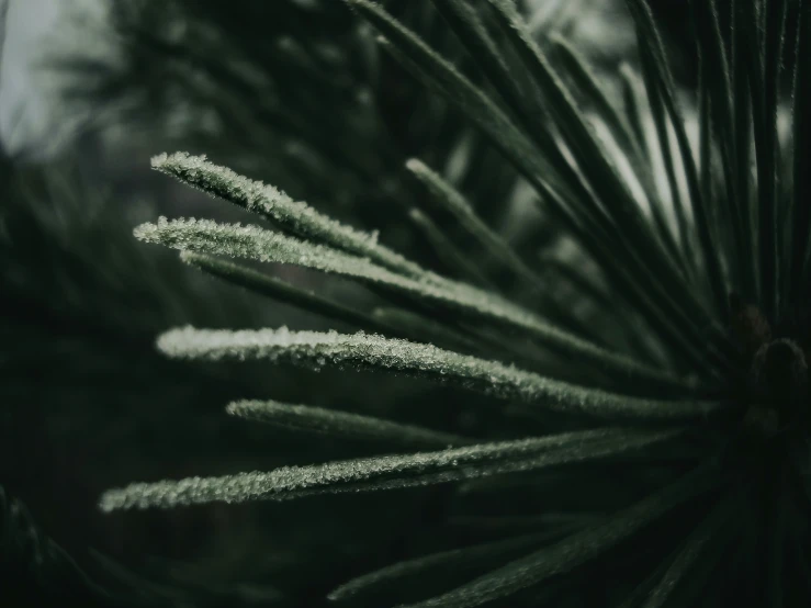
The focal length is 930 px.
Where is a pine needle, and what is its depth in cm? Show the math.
Pixel: (385, 472)
Edge pixels: (100, 503), (675, 432)
Apparent size = sqrt((675 - 100)**2 + (503 - 432)**2) = 579 px
Actual size ~ 4.3 cm
Distance = focal length * actual size / apparent size = 930 * 4.3 / 579 = 6.9 cm
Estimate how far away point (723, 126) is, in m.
0.084
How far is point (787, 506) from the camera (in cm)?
8.4
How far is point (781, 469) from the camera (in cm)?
8.7
